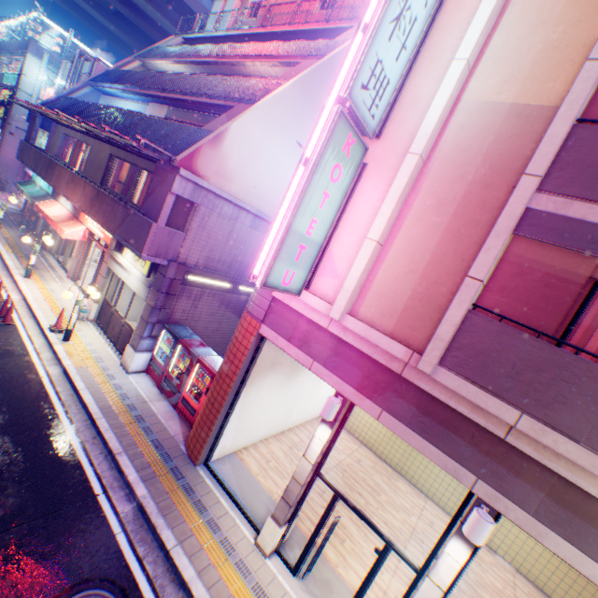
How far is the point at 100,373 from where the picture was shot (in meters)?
10.1

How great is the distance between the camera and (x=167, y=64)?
18609 mm

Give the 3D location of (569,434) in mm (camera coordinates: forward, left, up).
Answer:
(4148, -3753, -1886)

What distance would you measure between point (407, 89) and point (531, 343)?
5443 millimetres

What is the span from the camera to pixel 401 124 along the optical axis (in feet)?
20.3

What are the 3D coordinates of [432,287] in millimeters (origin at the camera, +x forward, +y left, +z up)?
(5500, -2449, 215)

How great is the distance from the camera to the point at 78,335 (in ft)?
37.8

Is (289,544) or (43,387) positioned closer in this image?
(289,544)

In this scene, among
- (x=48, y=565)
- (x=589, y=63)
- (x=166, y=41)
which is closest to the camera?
(x=589, y=63)

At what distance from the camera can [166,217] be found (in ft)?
31.2

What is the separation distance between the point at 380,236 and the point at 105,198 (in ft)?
35.6

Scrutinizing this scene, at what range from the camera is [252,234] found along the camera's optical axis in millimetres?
12422

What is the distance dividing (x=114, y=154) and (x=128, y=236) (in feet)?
23.7

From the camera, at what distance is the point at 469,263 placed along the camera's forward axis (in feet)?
17.1

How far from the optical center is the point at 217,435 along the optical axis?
8.33 meters

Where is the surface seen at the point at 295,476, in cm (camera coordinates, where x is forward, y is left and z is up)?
(665, 7, -396)

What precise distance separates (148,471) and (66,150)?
2096cm

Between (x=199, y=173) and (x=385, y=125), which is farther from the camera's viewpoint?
(x=199, y=173)

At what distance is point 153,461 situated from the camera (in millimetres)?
7836

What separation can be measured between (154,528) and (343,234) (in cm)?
754

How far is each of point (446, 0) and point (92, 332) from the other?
14898 mm

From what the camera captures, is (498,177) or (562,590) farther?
(562,590)

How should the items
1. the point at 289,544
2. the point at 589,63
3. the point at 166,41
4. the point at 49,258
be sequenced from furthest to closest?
the point at 166,41 → the point at 49,258 → the point at 289,544 → the point at 589,63
